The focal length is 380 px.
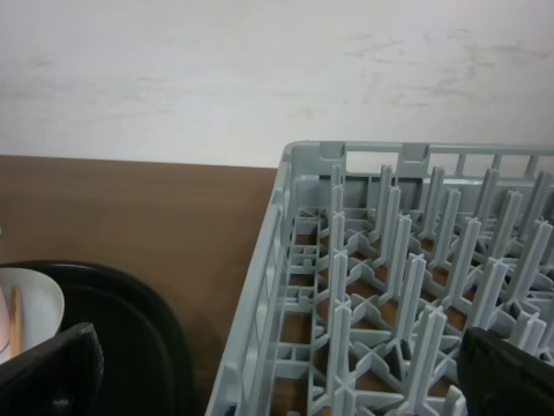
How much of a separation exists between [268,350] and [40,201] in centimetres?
47.8

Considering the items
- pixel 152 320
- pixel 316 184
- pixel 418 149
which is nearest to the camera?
pixel 152 320

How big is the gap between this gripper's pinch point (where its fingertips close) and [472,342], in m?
0.047

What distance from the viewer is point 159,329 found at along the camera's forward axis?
0.318 metres

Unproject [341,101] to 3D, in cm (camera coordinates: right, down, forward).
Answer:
(9.9, -16.4, 57.6)

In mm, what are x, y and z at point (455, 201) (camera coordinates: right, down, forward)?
(182, -7, 381)

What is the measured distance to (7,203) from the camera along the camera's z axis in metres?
0.558

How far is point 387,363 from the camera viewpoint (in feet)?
0.909

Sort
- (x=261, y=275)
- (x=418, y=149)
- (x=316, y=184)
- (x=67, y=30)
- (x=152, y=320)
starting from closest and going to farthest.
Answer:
(x=261, y=275)
(x=152, y=320)
(x=418, y=149)
(x=316, y=184)
(x=67, y=30)

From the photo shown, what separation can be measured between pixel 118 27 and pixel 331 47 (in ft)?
1.103

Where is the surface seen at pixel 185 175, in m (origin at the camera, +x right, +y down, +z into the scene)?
(-0.155, -0.056, 0.632)

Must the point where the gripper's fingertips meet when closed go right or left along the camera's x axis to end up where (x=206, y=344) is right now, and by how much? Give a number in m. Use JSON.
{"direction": "left", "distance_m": 0.060}

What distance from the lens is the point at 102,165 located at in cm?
67.8

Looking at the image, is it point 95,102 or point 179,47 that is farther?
point 95,102

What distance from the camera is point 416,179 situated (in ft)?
1.492

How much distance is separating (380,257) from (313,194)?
0.125m

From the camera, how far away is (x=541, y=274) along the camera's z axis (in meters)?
0.371

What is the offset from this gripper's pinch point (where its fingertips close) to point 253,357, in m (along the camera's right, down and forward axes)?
(-0.013, 0.049, 0.113)

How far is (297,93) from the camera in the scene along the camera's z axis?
0.582m

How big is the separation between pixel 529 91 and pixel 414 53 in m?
0.173

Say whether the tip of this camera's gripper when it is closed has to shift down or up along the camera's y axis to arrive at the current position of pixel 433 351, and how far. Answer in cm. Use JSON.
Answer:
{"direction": "down", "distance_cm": 5.2}

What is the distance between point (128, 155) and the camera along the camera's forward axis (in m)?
0.690

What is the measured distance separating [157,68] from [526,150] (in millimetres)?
538

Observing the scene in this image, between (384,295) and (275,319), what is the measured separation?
0.363 ft

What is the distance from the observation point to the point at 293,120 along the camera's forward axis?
0.603m

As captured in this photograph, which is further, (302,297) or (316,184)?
(316,184)

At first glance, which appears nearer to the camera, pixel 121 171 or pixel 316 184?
pixel 316 184
